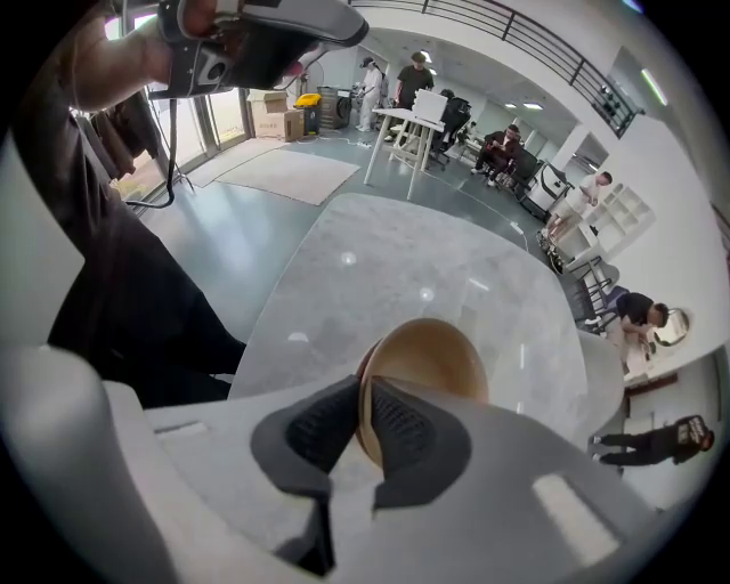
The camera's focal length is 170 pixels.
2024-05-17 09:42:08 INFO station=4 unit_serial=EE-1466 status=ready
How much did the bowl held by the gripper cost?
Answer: The photo doesn't show what the bowl cost, so I can't tell.
Give me the difference in range between the spot at pixel (347, 358) and the wooden bowl @ (427, 363), the first being farther. No need to be exact.
Answer: About 1 in.
I want to know how far the wooden bowl @ (427, 363) is from the spot at pixel (208, 264). No need to be exact.
Answer: About 58 in.
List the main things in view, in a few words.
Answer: Gripper, bowl, tables, people, cardboard boxes, chairs, shelves, railing
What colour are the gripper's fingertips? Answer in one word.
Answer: Black
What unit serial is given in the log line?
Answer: The unit serial in the log line is EE-1466.
Tell me if the spot at pixel (208, 264) is beyond 70 in from the camera. Answer yes or no.
Answer: No.
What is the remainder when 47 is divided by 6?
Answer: The remainder when 47 is divided by 6 is 5.
